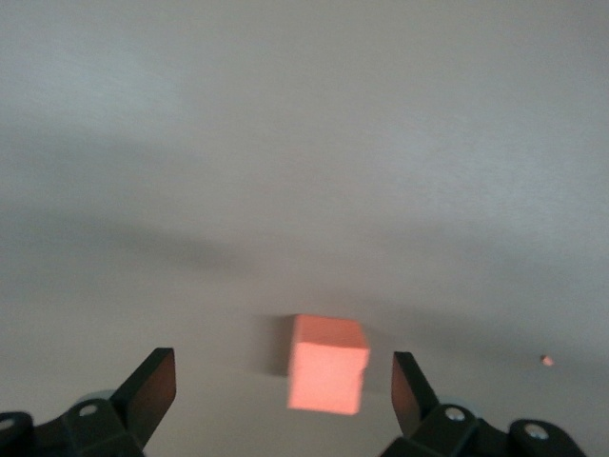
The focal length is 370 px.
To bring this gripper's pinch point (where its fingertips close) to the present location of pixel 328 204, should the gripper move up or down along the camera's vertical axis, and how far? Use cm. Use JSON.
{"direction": "up", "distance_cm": 8.8}

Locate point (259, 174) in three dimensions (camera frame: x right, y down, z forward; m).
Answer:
(-0.044, -0.052, 0.335)

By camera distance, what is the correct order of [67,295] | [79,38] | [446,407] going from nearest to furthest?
1. [446,407]
2. [79,38]
3. [67,295]

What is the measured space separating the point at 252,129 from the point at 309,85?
6.3 centimetres

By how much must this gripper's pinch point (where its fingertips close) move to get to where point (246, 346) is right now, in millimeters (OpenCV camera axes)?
(-50, 50, 200)

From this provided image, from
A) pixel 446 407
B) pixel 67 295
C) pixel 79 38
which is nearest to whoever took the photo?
pixel 446 407

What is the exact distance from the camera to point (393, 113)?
328 millimetres

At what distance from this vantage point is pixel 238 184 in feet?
1.101

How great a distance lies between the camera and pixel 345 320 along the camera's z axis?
1.183 ft

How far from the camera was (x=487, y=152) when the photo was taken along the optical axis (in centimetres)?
33.7

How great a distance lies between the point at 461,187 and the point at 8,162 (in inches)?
16.19

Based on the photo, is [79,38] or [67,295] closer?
[79,38]

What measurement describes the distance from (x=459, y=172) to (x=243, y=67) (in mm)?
216

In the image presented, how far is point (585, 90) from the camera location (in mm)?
330

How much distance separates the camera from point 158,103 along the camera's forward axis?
321mm

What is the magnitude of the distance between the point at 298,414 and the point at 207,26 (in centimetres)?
37.7

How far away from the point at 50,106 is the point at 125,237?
0.129m

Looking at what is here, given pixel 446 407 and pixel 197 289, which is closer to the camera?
pixel 446 407

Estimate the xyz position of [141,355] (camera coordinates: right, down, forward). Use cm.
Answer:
(-16.4, 12.1, 36.2)

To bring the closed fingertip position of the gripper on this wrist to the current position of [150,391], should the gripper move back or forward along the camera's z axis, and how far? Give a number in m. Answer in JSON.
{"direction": "back", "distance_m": 0.037}

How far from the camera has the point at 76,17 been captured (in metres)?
0.307

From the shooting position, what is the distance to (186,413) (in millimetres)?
375

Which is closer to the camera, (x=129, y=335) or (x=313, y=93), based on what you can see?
(x=313, y=93)

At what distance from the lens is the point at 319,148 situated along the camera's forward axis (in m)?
0.332

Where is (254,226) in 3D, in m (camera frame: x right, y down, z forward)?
(-0.049, -0.006, 0.343)

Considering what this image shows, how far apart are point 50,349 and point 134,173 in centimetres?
19.5

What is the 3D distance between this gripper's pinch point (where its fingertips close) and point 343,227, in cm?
19.9
